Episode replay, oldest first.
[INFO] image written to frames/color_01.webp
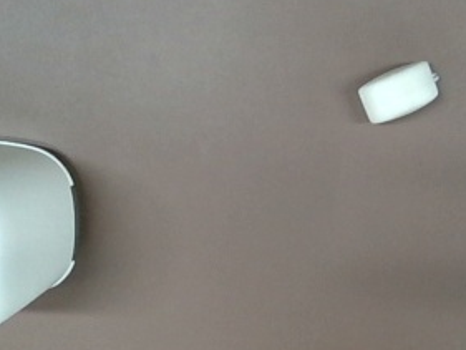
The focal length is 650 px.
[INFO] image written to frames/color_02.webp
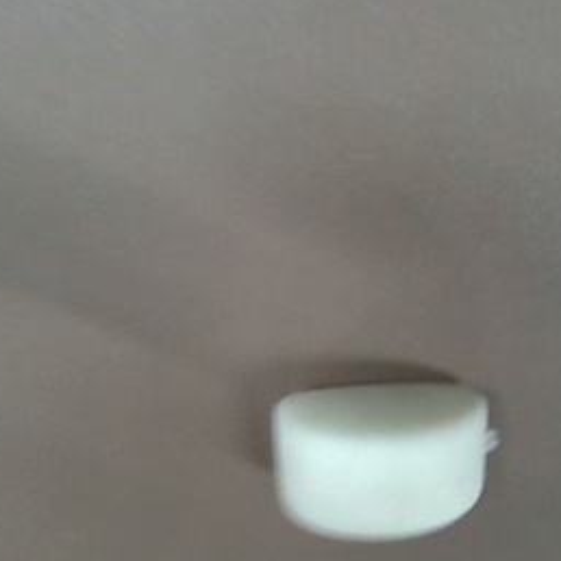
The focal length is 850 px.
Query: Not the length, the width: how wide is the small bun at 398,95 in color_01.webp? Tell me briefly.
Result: Somewhere near 3.8 centimeters.
